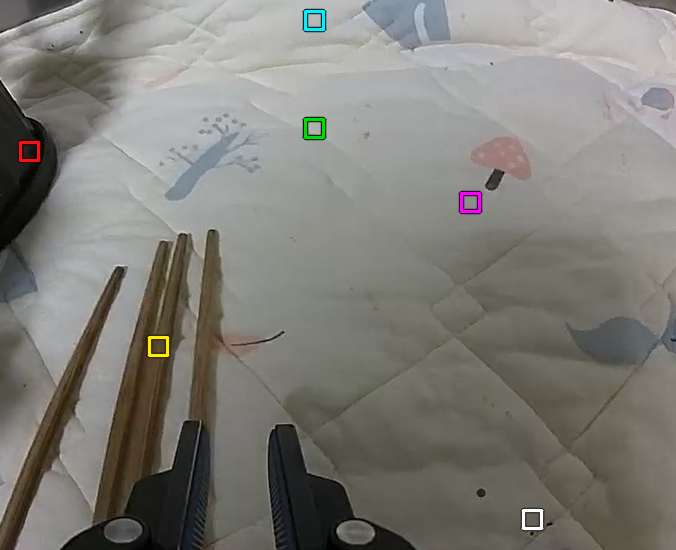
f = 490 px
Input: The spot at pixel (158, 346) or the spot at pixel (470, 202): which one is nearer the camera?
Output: spot at pixel (158, 346)
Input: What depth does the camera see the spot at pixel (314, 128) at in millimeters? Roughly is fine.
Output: 231
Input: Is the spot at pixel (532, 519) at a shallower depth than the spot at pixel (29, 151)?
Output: yes
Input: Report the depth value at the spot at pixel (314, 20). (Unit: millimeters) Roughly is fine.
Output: 248
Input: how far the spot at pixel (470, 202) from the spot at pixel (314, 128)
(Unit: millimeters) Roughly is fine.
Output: 83
